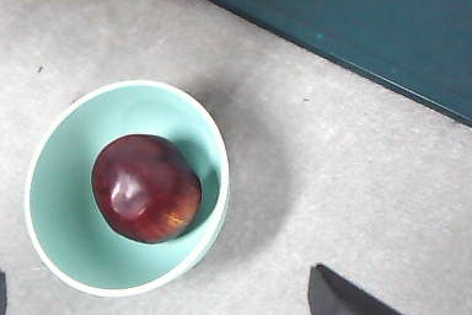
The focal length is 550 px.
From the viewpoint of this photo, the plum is 28.5 centimeters away.
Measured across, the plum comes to 5.3 centimeters.
